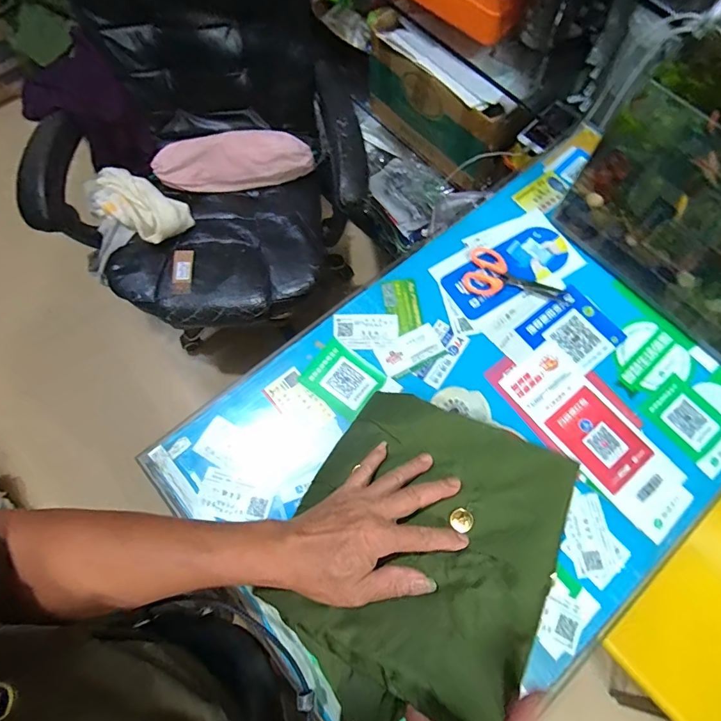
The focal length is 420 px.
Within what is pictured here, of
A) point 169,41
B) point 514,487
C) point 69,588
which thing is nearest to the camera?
point 69,588

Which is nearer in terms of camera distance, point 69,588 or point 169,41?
point 69,588

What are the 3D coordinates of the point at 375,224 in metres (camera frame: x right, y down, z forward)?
(0.057, -0.494, 1.570)

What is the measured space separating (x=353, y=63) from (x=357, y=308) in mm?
1032

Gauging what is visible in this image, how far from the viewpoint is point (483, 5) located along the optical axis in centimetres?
87.2

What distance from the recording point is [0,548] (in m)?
0.289

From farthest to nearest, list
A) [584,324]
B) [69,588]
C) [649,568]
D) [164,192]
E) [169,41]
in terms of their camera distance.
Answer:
1. [164,192]
2. [169,41]
3. [584,324]
4. [649,568]
5. [69,588]

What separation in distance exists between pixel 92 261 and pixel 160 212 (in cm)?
20.8

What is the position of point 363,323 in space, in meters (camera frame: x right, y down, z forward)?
(0.005, -0.051, 0.597)

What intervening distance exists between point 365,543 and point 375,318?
1.078 ft

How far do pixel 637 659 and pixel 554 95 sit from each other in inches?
49.91

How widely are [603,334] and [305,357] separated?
0.422m

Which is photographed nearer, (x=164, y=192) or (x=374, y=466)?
(x=374, y=466)

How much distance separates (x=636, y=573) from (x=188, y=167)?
1.254 meters

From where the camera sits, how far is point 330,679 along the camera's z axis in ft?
1.374

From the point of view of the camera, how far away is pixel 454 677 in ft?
0.978

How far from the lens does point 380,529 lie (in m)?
0.355

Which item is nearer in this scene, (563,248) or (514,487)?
(514,487)

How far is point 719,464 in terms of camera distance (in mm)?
532

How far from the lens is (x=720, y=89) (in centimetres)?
47.7

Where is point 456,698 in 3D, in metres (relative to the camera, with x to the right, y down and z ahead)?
(0.067, 0.237, 0.289)

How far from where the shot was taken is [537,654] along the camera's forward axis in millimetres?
457

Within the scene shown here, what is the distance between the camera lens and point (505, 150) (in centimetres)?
102.0
